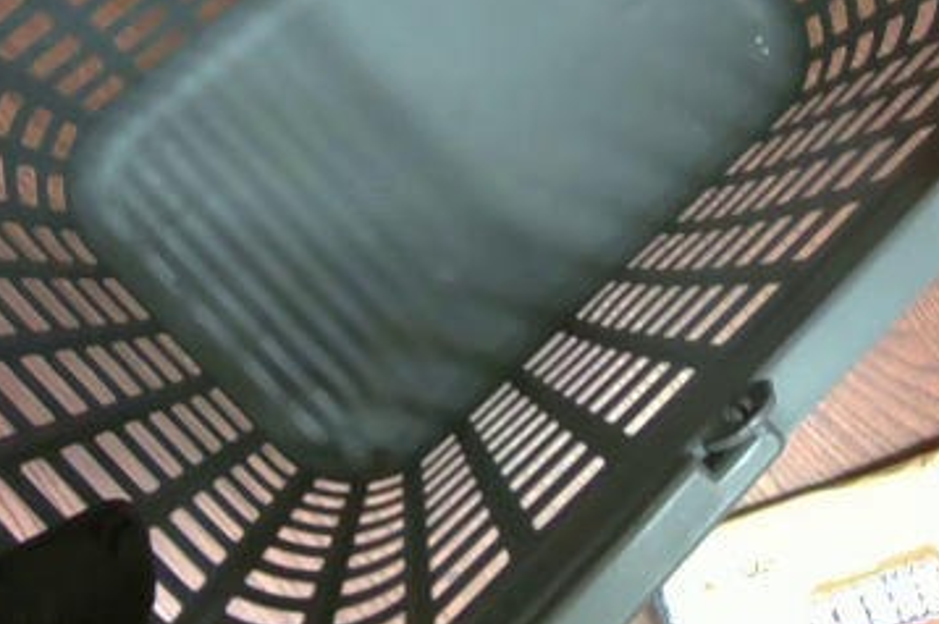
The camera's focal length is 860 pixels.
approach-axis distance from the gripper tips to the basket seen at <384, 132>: 358 mm
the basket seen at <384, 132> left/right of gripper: left
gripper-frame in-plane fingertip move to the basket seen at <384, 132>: left: 104 mm, down: 70 mm
